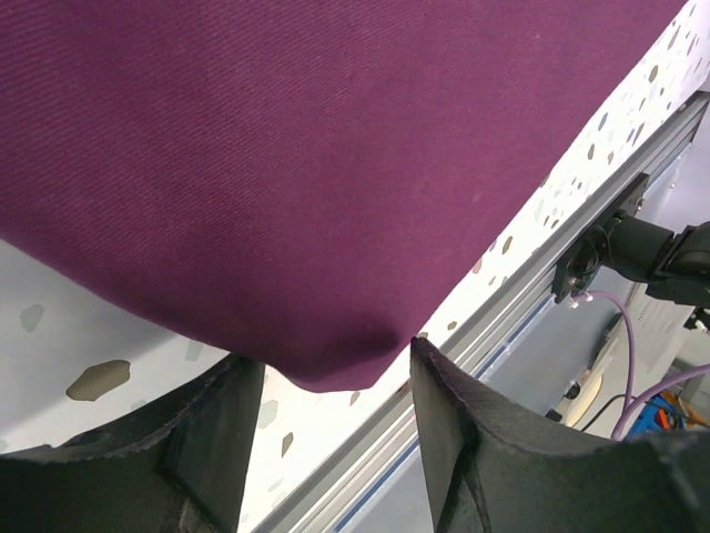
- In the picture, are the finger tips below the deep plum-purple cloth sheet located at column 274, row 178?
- Yes
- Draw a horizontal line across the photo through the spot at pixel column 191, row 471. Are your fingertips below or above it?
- Above
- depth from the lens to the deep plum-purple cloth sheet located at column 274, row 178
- 9.6 cm
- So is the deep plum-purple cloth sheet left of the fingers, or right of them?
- Left
